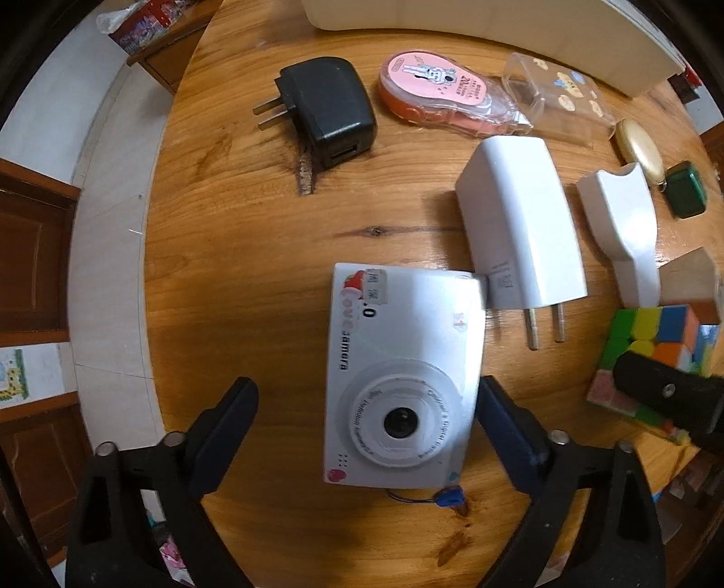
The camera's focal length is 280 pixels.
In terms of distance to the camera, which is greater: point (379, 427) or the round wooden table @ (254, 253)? It would be the round wooden table @ (254, 253).
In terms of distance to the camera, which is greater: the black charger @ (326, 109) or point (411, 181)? It would be point (411, 181).
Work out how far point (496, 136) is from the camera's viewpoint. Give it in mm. Maybe 68 mm.
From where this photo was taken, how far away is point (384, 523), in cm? Roughly 11.0 cm from the viewpoint.
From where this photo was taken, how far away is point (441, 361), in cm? The depth is 9.0 cm.
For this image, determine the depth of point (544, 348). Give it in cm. I'd estimate 10.8 cm.
